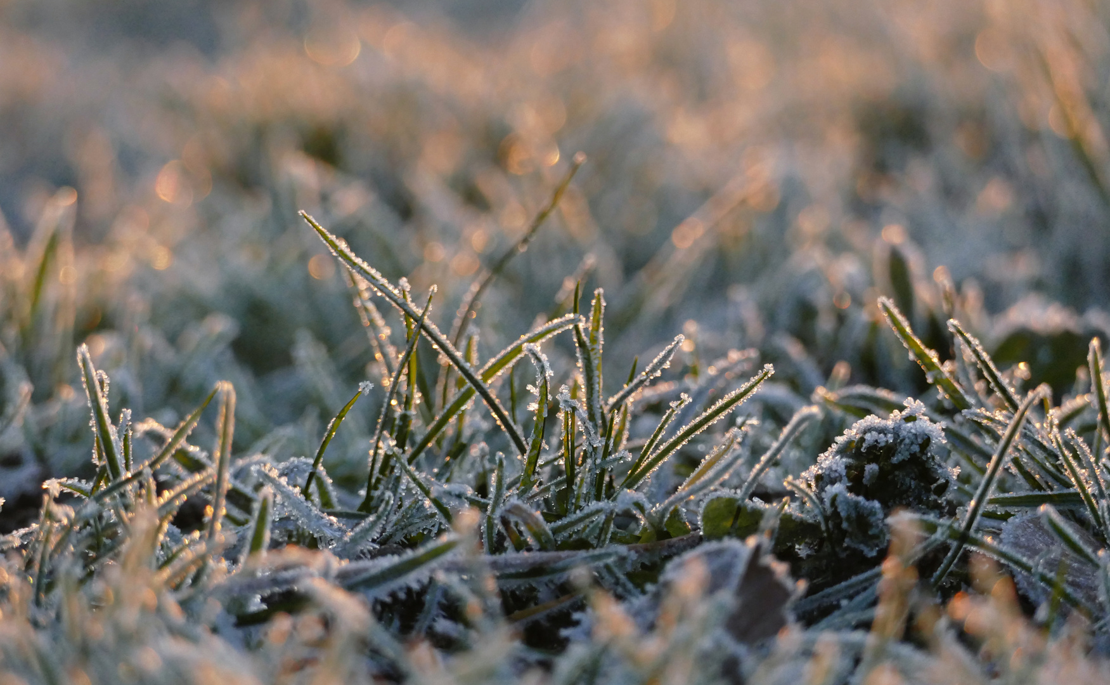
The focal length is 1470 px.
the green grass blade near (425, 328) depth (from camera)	26.7 cm
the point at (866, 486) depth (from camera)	26.8 cm
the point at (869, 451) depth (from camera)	27.0 cm
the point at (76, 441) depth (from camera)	35.3 cm
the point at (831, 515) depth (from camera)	26.6 cm
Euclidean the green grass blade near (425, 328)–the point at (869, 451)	8.5 cm
